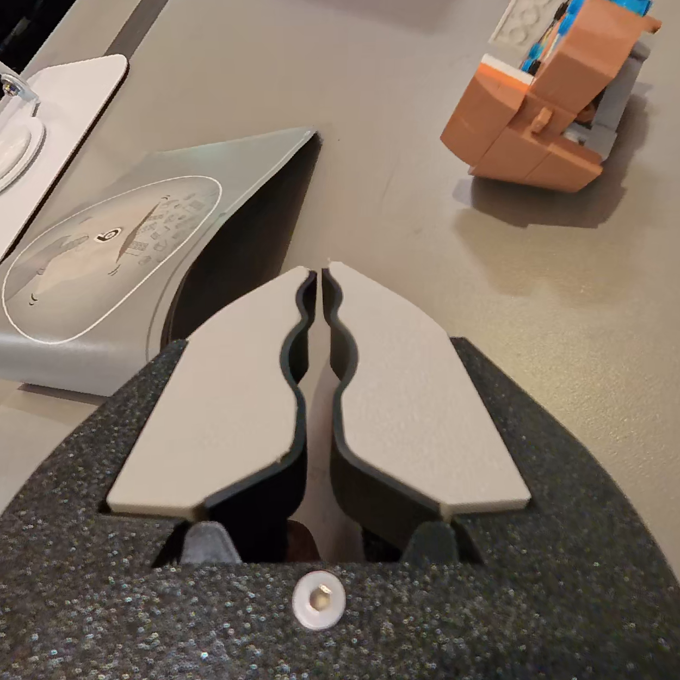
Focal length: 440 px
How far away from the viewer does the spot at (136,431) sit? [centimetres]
around 7.5 centimetres
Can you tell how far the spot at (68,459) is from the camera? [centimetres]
around 7.1 centimetres
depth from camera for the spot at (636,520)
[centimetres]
around 6.6 centimetres
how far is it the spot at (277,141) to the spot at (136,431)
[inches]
around 7.1 inches
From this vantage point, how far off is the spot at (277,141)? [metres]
around 0.212 metres
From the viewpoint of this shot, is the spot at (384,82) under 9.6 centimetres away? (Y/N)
N
